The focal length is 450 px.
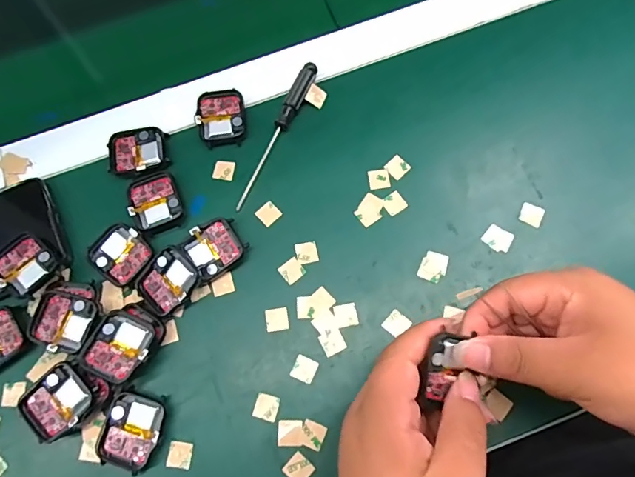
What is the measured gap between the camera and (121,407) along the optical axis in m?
0.298

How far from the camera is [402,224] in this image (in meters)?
0.337

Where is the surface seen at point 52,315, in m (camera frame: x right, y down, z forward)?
(-0.180, 0.053, 0.310)

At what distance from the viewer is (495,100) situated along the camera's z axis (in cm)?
36.4

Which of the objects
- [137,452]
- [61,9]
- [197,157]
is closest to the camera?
[137,452]

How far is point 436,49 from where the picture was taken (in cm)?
37.9

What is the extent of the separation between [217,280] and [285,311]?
0.176 feet

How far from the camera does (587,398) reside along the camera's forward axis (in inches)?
9.02

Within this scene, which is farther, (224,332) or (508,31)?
(508,31)

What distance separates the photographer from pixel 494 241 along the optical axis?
1.078ft

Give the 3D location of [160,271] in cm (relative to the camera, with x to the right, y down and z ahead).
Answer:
(-11.1, 2.3, 32.2)

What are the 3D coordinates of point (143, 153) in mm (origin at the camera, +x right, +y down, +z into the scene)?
(-136, -66, 354)

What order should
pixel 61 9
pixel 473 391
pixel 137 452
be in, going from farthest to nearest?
pixel 61 9
pixel 137 452
pixel 473 391

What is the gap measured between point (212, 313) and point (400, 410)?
15.3cm

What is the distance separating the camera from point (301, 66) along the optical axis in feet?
1.228

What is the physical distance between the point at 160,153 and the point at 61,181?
7.9 cm

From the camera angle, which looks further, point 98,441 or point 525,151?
point 525,151

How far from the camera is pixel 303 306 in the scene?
1.052ft

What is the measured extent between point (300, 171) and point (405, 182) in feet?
0.266

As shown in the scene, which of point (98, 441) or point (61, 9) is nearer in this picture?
point (98, 441)

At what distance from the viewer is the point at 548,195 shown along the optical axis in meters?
0.338

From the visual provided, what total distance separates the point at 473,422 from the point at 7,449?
0.972 feet

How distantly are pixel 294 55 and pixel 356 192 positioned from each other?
5.12 inches
